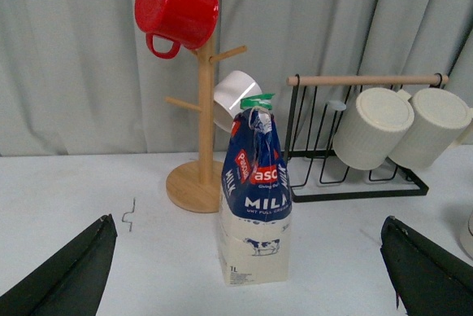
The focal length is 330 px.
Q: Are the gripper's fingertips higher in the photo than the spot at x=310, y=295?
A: Yes.
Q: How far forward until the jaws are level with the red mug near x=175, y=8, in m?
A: 0.279 m in the pointing direction.
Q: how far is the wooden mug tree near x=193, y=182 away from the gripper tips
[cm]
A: It's 42.2 cm.
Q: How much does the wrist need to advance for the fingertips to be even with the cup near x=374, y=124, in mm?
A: Around 293 mm to go.
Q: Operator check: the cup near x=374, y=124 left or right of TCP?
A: Right!
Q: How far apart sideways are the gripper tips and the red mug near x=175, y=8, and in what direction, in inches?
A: 1.8 in to the left.
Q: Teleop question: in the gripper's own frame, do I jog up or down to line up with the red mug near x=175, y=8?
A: In the gripper frame, the vertical direction toward the red mug near x=175, y=8 is up.
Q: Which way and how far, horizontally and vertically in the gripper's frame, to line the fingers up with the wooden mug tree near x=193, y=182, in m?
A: You'd move 0.039 m to the left and 0.235 m down.
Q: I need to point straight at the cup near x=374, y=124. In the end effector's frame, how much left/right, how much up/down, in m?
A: Aligning the claw with the cup near x=374, y=124 in the tool frame takes 0.196 m to the right and 0.107 m down.
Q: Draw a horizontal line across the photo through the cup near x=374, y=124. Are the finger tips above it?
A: No.
